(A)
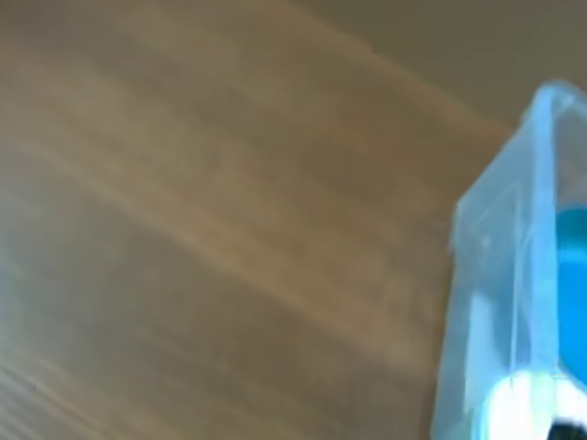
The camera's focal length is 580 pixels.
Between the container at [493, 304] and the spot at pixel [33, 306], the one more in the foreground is the spot at pixel [33, 306].
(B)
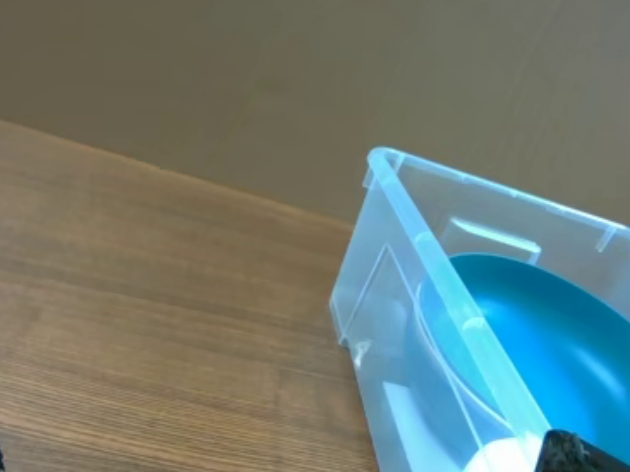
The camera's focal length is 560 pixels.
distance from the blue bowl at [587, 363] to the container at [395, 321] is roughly 20 centimetres
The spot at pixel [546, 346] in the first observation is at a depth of 31 centimetres.
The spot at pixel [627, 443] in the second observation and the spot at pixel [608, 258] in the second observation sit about 18 centimetres from each other.
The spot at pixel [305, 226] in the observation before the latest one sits 47 centimetres from the camera.
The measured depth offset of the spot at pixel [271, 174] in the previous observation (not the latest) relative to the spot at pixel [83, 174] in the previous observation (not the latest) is 8 centimetres.
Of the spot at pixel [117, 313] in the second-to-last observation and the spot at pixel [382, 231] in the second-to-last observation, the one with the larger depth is the spot at pixel [382, 231] in the second-to-last observation.
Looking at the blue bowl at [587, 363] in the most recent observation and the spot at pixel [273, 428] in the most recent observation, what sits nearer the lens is the spot at pixel [273, 428] in the most recent observation.
